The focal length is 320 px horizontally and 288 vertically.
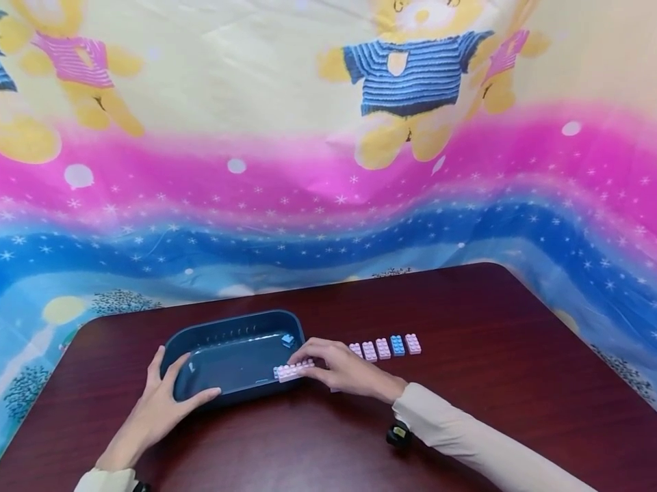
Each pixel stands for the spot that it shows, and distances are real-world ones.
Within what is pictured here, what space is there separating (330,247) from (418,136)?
27.7 centimetres

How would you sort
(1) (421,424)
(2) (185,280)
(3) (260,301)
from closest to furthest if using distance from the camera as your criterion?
(1) (421,424) → (2) (185,280) → (3) (260,301)

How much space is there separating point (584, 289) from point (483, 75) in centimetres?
47.2

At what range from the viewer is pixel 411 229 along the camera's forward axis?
720 millimetres

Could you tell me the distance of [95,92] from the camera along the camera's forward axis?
43.2 cm

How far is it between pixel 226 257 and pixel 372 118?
40.8 cm

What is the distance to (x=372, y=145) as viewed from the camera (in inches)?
19.53

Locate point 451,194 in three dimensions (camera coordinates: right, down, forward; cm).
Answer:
(25.7, -12.0, 67.7)

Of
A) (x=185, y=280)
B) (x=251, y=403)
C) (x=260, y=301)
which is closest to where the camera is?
(x=251, y=403)

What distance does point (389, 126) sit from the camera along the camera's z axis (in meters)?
0.475

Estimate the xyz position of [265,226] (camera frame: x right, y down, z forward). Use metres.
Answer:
(-0.113, -0.040, 0.580)

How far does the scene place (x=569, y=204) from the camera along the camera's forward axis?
0.647 meters

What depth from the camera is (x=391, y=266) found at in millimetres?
790

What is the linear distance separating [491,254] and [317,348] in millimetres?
566

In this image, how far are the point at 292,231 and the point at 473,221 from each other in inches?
16.28

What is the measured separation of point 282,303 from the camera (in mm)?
734

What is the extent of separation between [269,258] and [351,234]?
175 mm

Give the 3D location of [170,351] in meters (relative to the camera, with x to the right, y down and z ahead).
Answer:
(-0.274, 0.205, 0.555)

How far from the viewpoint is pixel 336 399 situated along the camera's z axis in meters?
0.540

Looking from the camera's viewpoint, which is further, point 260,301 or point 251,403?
point 260,301

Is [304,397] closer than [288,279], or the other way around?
[304,397]

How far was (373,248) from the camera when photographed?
0.691 metres

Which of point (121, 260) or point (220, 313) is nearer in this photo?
point (121, 260)
